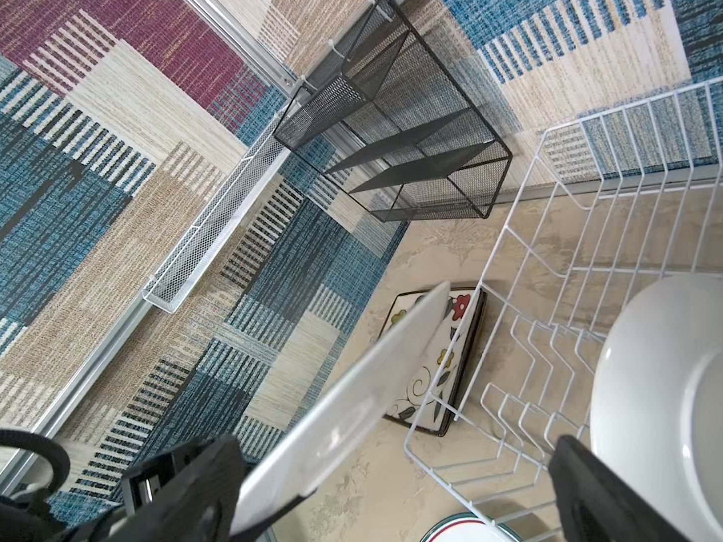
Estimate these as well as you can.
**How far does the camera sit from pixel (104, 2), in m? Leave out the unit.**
0.635

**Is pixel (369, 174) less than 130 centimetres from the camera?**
yes

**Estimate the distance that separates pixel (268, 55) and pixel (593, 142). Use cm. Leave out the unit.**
65.1

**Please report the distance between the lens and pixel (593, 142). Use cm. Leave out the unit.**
46.4

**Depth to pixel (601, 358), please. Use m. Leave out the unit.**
0.198

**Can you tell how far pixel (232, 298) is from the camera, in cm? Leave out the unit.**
76.6

